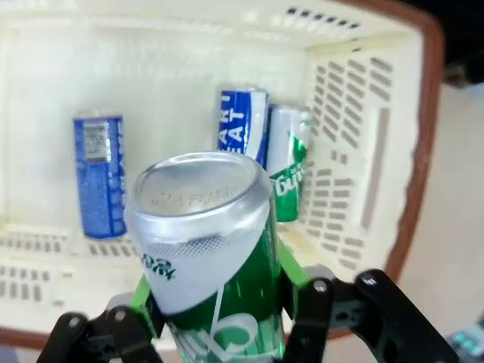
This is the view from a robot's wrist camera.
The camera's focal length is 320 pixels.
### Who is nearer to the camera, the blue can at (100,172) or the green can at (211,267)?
the green can

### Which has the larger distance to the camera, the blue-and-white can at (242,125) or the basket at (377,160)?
the blue-and-white can

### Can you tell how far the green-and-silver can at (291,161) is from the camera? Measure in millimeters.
around 334 millimeters

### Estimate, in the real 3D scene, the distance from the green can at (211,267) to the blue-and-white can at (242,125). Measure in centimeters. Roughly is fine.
around 23 centimeters

